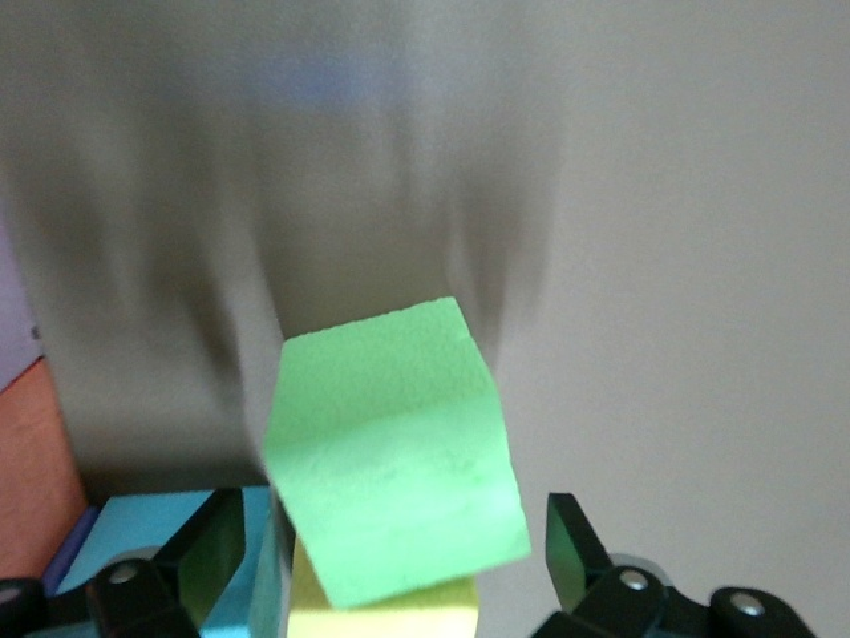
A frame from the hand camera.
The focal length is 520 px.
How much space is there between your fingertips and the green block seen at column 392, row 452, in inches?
It's 2.1 inches.
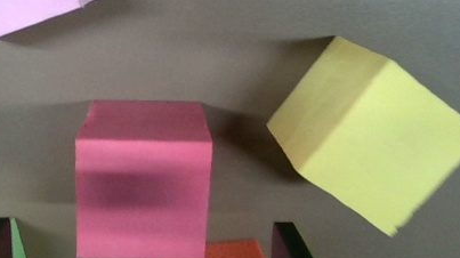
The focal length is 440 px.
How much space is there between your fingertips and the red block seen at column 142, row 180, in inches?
It's 1.4 inches.
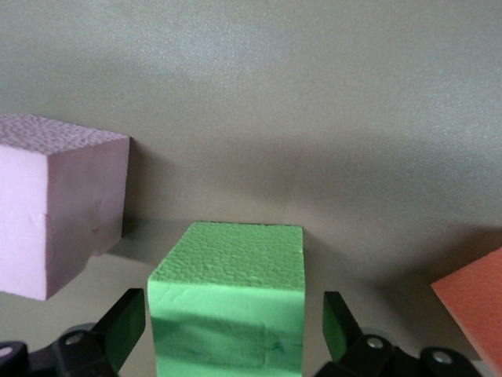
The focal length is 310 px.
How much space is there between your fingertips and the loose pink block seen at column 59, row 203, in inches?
It's 3.9 inches.
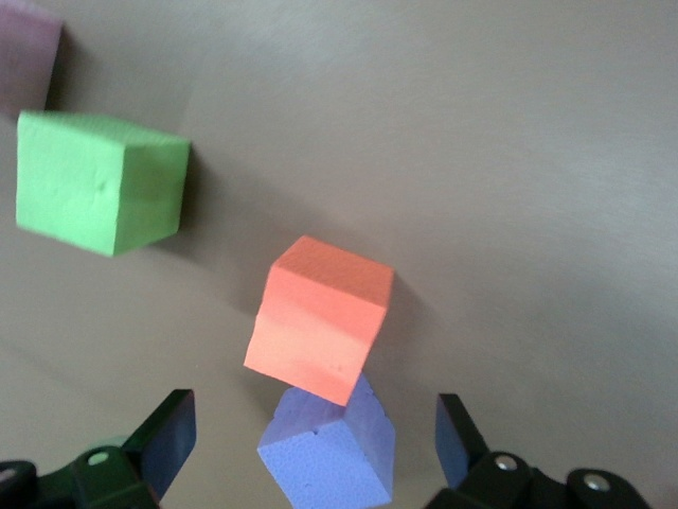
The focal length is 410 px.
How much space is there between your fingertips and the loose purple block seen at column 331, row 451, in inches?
It's 3.0 inches.
